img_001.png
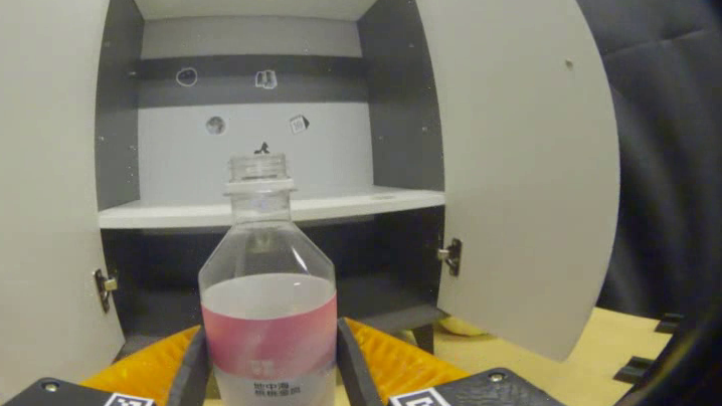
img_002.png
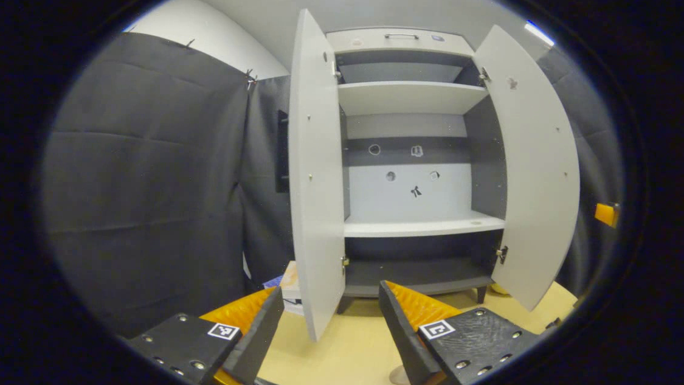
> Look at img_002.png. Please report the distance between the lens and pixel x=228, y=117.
Around 94.8 cm.
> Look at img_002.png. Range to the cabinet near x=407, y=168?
Roughly 74.0 cm.
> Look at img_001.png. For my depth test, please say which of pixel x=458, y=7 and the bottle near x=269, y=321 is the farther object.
Pixel x=458, y=7, by depth.
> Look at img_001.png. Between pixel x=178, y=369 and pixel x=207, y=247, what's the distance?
I get 52.0 cm.
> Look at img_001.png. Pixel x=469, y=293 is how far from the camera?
44.2 cm, roughly.
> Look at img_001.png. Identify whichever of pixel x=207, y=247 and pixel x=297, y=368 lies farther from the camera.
My answer is pixel x=207, y=247.
